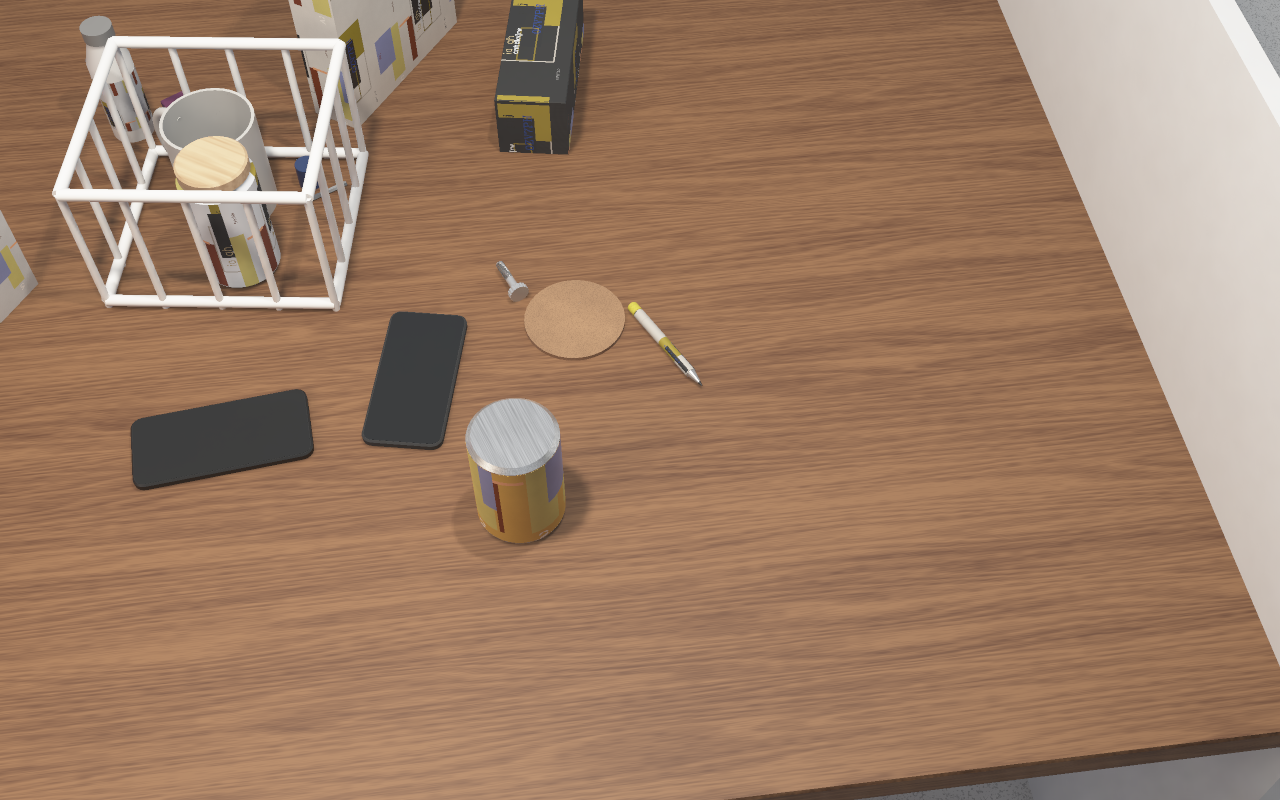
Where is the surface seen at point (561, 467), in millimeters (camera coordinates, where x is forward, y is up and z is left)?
(1151, -54, 63)

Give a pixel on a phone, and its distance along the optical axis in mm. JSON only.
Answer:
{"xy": [221, 439], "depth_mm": 1241}

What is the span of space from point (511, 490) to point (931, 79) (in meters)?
0.707

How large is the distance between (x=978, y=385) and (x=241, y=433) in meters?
0.650

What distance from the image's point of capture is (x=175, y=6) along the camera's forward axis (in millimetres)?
1597

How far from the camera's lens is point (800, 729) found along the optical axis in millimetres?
1092

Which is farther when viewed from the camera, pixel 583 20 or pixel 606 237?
pixel 583 20

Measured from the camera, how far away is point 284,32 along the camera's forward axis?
1.571m

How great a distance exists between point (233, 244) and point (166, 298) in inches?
3.53

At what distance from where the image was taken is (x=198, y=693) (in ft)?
3.643

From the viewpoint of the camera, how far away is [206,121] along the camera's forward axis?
4.543 ft

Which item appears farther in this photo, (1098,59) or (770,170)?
(770,170)

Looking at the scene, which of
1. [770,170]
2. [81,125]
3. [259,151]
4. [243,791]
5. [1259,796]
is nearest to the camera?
[243,791]

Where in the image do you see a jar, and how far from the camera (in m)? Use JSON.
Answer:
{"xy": [227, 220], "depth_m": 1.276}

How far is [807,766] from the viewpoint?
1075mm

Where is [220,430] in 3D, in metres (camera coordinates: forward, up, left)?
(1.247, -0.026, 0.364)

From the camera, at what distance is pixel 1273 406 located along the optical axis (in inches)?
43.00

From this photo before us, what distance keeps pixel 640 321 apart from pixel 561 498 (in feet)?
0.721

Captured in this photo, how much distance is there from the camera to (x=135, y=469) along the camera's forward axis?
4.012 ft
